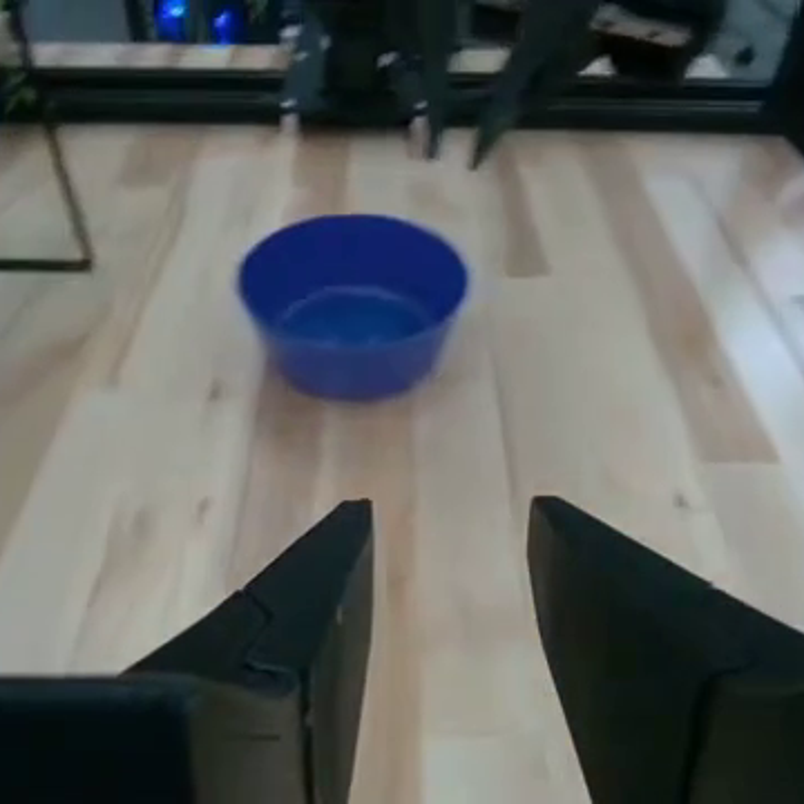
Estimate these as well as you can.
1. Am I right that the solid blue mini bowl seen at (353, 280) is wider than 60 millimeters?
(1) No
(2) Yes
2
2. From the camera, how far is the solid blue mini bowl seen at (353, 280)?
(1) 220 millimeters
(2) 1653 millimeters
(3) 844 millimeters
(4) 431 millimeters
4
